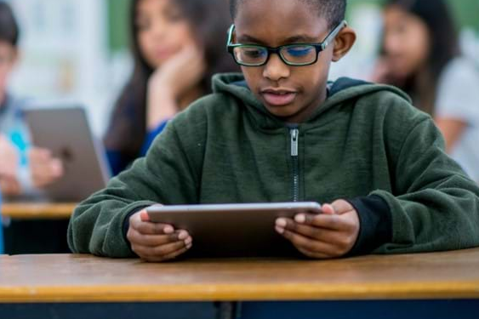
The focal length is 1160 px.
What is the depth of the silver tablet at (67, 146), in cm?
323.2
